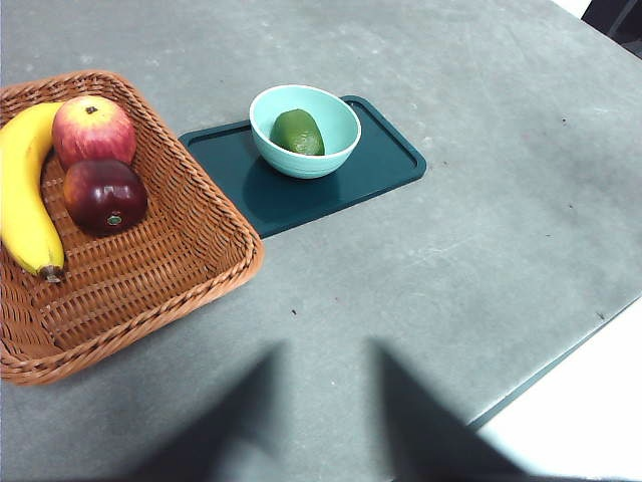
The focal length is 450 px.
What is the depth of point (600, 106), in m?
0.74
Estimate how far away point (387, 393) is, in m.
0.09
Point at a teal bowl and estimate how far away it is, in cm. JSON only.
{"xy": [342, 125], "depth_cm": 51.1}
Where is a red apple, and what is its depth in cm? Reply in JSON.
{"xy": [94, 132], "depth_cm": 39.2}
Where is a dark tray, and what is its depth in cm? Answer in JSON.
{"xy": [386, 160], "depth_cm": 55.2}
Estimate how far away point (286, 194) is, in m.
0.49
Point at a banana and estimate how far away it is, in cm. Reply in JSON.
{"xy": [25, 201], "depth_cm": 36.5}
